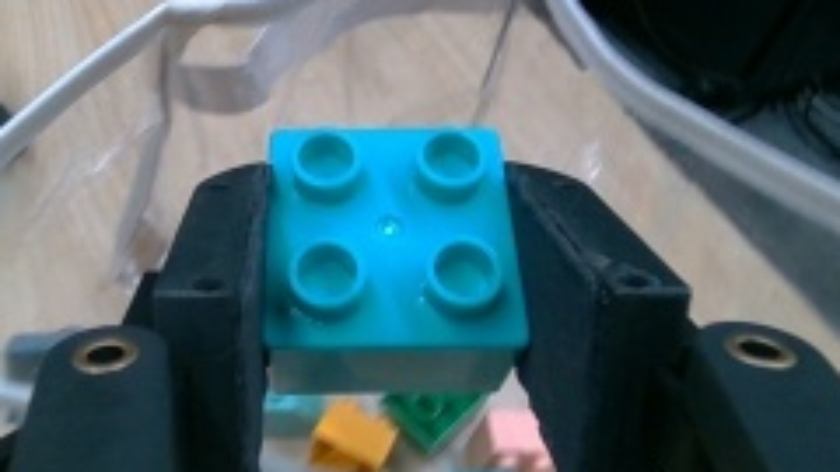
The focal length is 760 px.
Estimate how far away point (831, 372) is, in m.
0.07
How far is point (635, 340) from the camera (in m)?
0.07
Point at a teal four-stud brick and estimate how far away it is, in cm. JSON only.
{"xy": [393, 253], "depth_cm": 9.7}
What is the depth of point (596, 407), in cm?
7.5
